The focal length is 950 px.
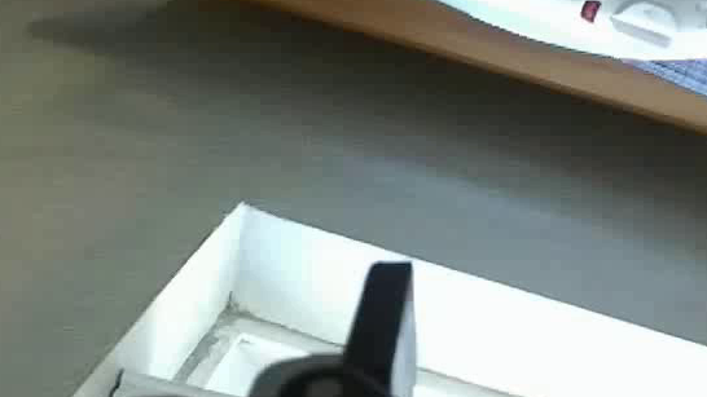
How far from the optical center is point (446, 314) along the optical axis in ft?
1.862

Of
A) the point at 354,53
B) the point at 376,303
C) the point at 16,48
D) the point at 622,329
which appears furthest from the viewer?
the point at 354,53

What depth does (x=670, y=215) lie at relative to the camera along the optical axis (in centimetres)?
62.3

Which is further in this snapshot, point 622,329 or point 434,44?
point 434,44

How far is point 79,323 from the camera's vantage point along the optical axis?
0.493 metres

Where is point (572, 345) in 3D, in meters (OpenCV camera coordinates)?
(0.130, 0.088, 0.551)

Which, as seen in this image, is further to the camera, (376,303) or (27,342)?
(27,342)

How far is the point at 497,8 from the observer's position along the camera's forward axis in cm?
49.0

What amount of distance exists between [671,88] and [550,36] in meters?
0.123

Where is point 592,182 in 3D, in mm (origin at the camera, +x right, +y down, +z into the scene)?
(166, -11, 643)

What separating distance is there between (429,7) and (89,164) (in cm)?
22.5

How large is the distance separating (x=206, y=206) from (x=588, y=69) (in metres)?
0.249

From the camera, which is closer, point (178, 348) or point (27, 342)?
point (27, 342)

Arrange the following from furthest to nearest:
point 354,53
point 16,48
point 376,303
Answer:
point 354,53 > point 16,48 > point 376,303

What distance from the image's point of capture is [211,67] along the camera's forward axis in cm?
69.4

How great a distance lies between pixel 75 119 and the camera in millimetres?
627

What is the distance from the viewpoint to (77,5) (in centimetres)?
73.2

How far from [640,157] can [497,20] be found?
231 mm

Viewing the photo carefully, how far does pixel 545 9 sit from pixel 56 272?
28.6 cm

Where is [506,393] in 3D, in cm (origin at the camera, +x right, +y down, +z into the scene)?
(9.5, 12.1, 58.1)

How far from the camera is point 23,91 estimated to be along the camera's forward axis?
2.102 feet

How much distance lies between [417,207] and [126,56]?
241 mm

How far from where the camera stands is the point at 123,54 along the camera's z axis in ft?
2.263
